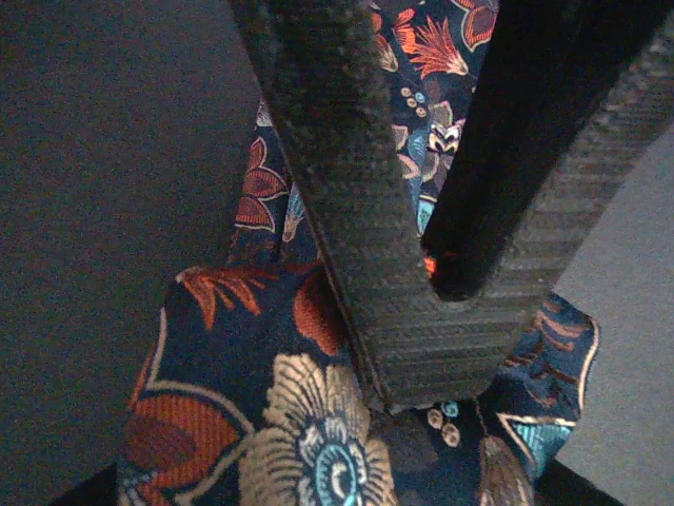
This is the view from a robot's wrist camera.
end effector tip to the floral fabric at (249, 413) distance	6 centimeters
